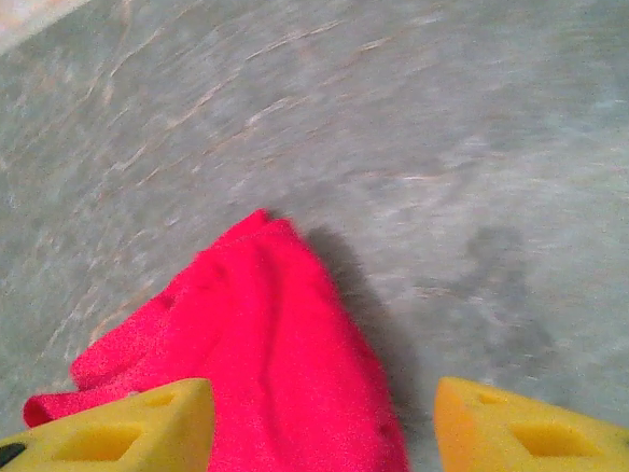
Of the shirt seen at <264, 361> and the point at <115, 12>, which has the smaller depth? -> the shirt seen at <264, 361>
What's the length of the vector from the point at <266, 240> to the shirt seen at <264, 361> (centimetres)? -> about 6.3cm
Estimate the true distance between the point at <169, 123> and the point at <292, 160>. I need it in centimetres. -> about 10.6cm
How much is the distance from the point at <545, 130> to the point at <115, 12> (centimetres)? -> about 32.7cm
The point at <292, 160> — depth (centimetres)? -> about 27.2cm
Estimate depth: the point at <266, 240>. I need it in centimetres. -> about 22.5cm
